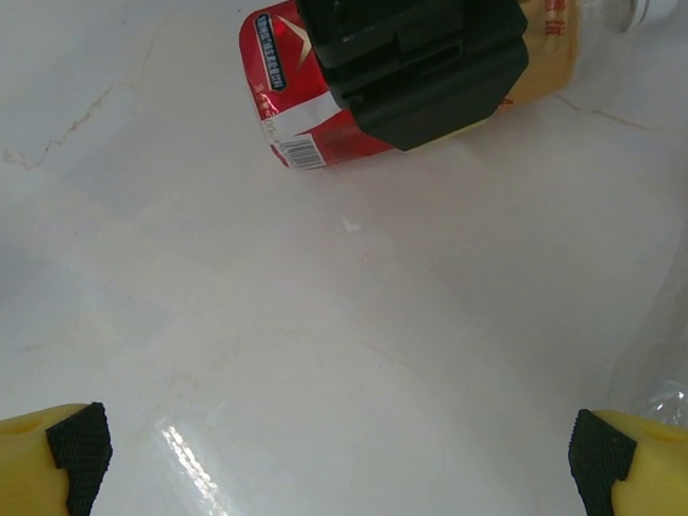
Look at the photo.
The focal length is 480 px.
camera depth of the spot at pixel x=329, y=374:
229 mm.
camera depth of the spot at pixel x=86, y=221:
298 mm.
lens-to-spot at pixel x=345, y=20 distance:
131 mm.
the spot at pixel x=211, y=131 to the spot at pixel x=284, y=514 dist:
221 mm.
